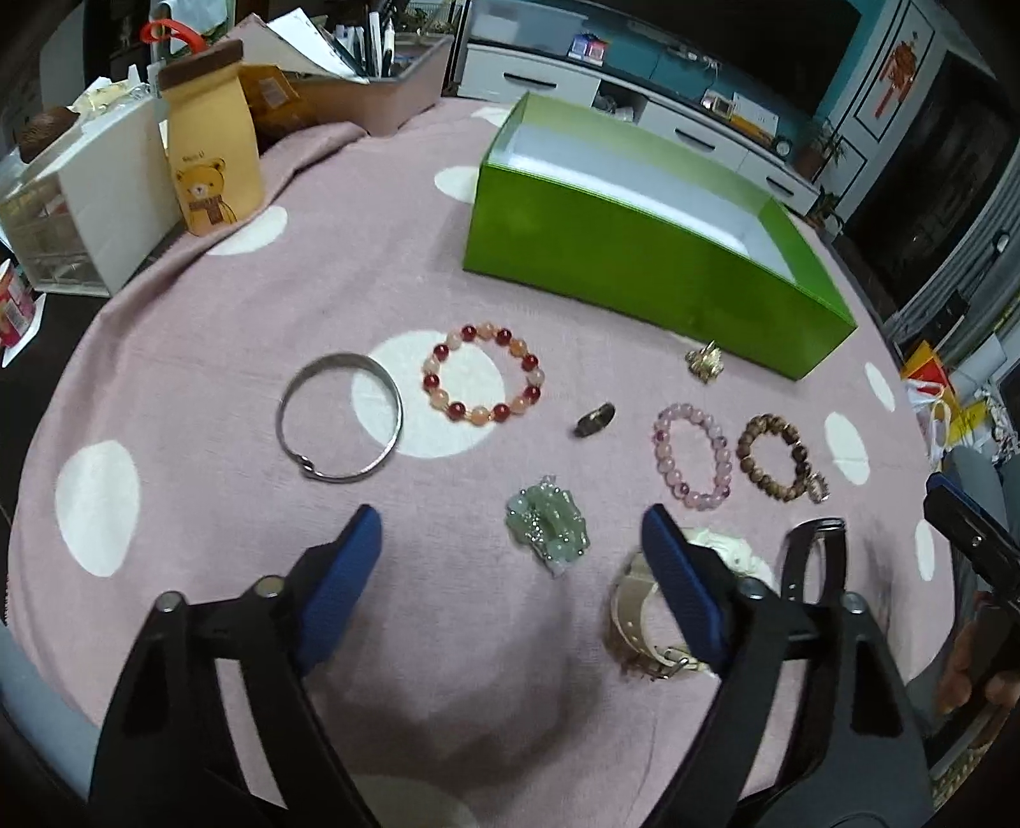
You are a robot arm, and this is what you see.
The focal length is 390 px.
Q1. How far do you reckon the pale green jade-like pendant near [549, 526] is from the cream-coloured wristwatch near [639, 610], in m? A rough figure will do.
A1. 0.05 m.

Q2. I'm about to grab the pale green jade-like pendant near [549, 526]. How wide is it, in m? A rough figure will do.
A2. 0.03 m.

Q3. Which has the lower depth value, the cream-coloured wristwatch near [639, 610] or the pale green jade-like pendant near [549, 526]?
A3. The cream-coloured wristwatch.

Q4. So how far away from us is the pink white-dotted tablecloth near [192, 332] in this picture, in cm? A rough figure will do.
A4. 16 cm.

